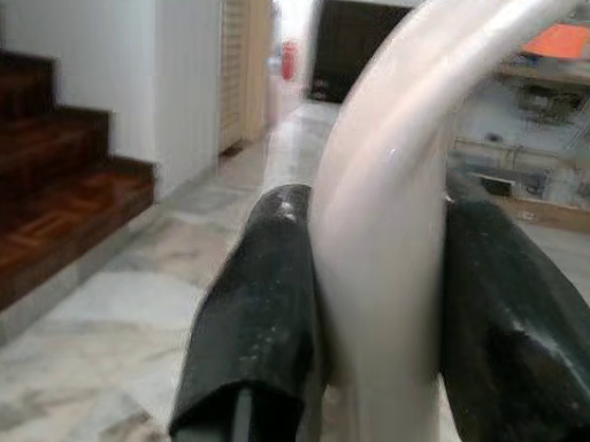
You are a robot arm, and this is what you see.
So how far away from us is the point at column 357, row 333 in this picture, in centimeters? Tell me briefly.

Around 6.9 centimeters.

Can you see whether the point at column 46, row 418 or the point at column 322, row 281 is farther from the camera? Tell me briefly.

I think the point at column 46, row 418.

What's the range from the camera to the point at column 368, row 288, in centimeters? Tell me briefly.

It's 6.5 centimeters away.

